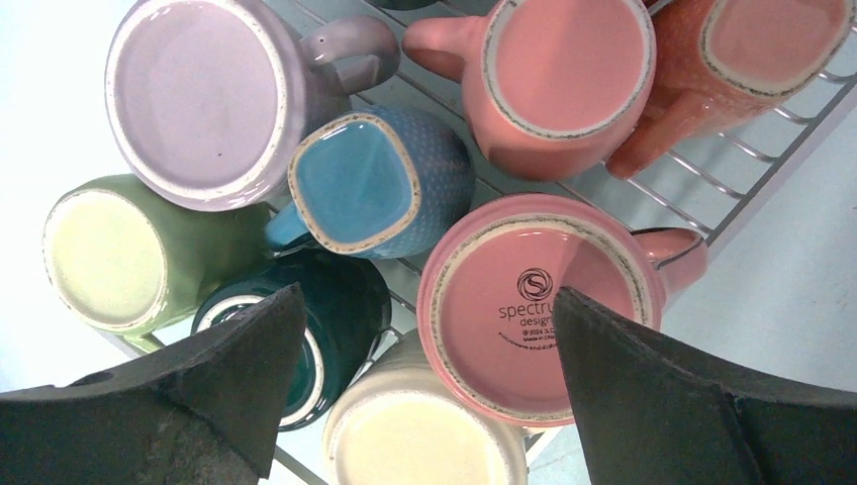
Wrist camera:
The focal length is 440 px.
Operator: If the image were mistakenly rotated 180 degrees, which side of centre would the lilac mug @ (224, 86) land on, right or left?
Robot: right
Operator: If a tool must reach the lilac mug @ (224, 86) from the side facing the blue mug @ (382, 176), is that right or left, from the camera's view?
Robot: right
